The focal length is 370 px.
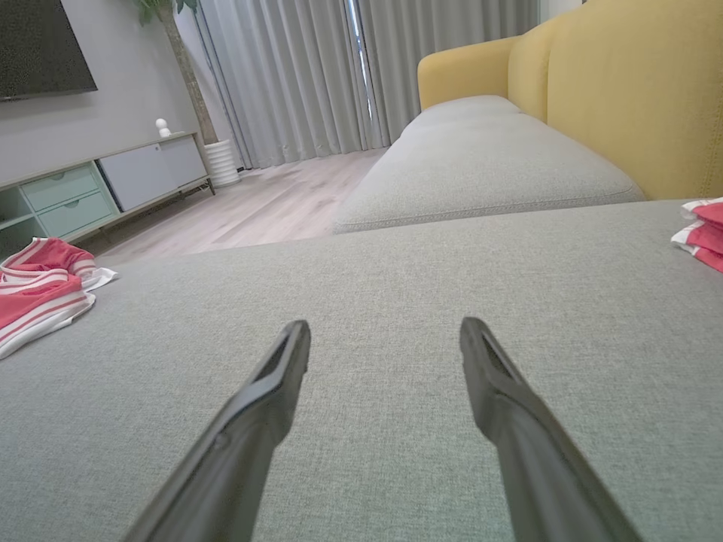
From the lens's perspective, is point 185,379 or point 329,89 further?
point 329,89

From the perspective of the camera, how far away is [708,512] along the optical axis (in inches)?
5.16

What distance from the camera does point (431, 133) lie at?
1.253 m

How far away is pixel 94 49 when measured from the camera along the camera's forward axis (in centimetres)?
266.0

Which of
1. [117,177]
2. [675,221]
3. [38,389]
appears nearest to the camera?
[38,389]

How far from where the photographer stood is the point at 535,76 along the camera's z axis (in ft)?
5.122

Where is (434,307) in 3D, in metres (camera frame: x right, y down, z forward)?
(0.056, 0.028, 0.280)

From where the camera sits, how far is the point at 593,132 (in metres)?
0.893

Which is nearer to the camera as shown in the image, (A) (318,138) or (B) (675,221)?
(B) (675,221)

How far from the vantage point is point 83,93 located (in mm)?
2560

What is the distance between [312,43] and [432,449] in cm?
407.2

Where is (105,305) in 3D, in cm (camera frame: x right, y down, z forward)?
(-29.4, 4.0, 43.3)

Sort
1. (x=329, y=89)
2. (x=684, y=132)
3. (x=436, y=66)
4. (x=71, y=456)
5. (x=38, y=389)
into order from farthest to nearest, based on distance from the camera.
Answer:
1. (x=329, y=89)
2. (x=436, y=66)
3. (x=684, y=132)
4. (x=38, y=389)
5. (x=71, y=456)

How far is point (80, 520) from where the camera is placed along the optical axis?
0.638 ft

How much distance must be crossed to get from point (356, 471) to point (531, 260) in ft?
0.761

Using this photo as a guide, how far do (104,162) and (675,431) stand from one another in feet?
9.045

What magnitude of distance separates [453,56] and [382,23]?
45.60 inches

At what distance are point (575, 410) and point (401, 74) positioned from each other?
382.3 cm

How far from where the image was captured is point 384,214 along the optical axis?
671 mm

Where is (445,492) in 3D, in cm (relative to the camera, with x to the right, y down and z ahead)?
(3.9, 10.4, 16.3)

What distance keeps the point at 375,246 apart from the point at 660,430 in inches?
11.98

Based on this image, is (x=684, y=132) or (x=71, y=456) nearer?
(x=71, y=456)

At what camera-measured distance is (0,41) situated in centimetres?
201.3
